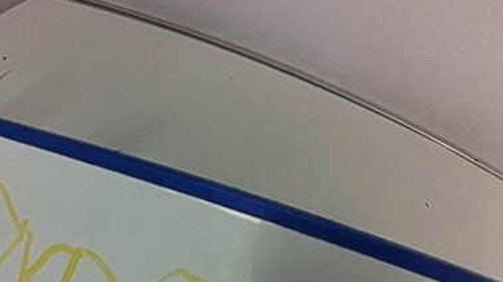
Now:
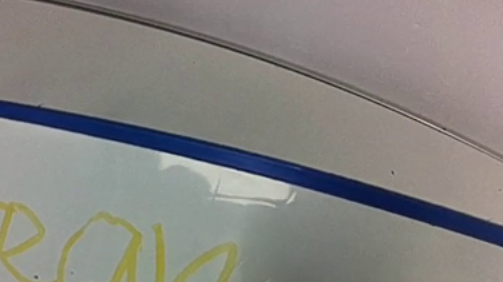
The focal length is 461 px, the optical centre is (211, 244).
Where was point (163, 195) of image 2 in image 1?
[248, 258]
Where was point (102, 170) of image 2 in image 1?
[184, 226]
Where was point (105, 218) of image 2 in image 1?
[182, 274]
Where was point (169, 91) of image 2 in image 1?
[206, 107]
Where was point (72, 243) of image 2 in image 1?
out of view
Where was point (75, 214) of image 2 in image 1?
[150, 267]
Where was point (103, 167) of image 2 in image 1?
[186, 224]
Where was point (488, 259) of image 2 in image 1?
out of view
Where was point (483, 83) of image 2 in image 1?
out of view
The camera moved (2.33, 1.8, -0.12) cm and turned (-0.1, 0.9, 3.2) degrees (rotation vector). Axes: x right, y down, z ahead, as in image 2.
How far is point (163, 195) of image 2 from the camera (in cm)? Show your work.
Match in image 1: (248, 258)
Lens distortion: small
Without the rotation = (248, 258) rotated by (0.1, -0.9, -3.2) degrees = (241, 255)
Parallax in x = 241 - 163 = 78 px
Pixels from centre = 241 - 211 = 30 px
Depth = (focal length * move right - pixels from centre * move ahead) / parallax = (461 * 2.33 - 30 * (-0.12)) / 78 = (1074.13 - (-3.6)) / 78 = 1077.73 / 78 = 13.8 cm
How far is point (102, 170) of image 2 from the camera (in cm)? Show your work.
Match in image 1: (184, 226)
Lens distortion: small
Without the rotation = (184, 226) rotated by (0.1, -0.9, -3.2) degrees = (176, 227)
Parallax in x = 176 - 102 = 74 px
Pixels from centre = 176 - 211 = -35 px
Depth = (focal length * move right - pixels from centre * move ahead) / parallax = (461 * 2.33 - (-35) * (-0.12)) / 74 = (1074.13 - 4.2) / 74 = 1069.93 / 74 = 14.5 cm
